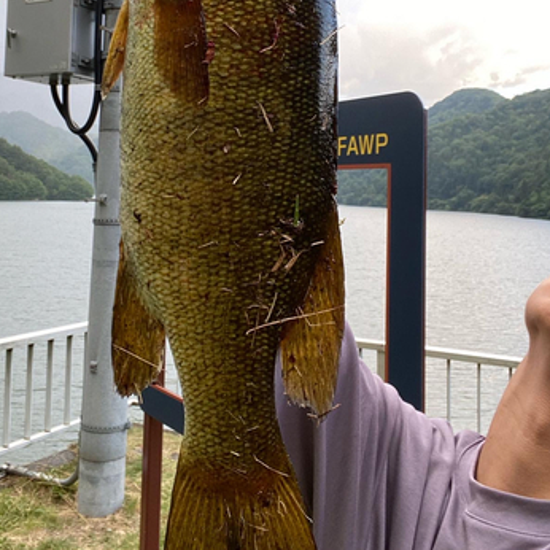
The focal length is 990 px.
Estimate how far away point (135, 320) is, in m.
2.432
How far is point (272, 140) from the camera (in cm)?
236.8
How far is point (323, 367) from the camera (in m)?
2.399
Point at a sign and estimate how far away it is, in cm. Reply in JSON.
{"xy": [407, 220], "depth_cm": 328.4}
